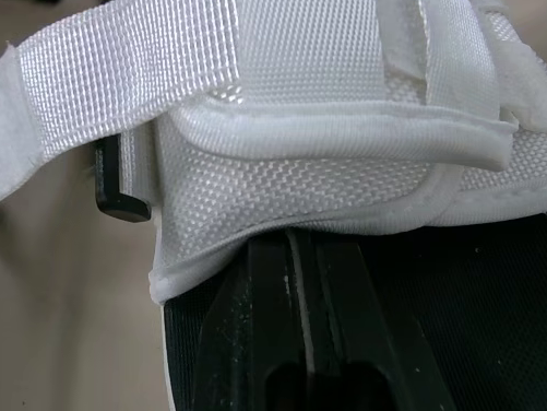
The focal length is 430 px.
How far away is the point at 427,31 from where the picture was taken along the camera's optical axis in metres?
0.07

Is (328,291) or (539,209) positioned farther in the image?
(539,209)

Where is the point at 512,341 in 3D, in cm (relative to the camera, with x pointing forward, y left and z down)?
(9.1, -4.9, 2.8)

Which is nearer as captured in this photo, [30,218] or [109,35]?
[109,35]

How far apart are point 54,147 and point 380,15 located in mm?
61

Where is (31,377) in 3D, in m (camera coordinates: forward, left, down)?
(0.112, 0.064, 0.045)

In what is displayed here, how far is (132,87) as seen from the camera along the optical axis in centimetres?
7.5

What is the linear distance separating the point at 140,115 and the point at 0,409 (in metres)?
0.09

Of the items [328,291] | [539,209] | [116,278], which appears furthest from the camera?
[116,278]

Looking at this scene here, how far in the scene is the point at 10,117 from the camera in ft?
0.27

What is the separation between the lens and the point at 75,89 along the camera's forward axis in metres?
0.08

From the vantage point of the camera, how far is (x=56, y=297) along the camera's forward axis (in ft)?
0.40

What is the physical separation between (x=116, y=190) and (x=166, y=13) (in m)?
0.03

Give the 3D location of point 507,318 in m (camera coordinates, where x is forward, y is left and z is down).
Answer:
(0.093, -0.049, 0.024)

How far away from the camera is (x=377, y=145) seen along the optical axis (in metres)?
0.07

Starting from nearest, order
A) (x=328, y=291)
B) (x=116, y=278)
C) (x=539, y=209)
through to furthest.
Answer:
(x=328, y=291) → (x=539, y=209) → (x=116, y=278)

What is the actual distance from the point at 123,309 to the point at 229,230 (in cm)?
5.9

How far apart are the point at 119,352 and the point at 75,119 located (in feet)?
0.21

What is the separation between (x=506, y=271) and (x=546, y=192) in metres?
0.02

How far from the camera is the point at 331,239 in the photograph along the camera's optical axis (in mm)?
77

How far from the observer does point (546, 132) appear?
0.09 meters

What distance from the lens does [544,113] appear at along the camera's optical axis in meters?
0.09

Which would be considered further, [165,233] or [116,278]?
[116,278]
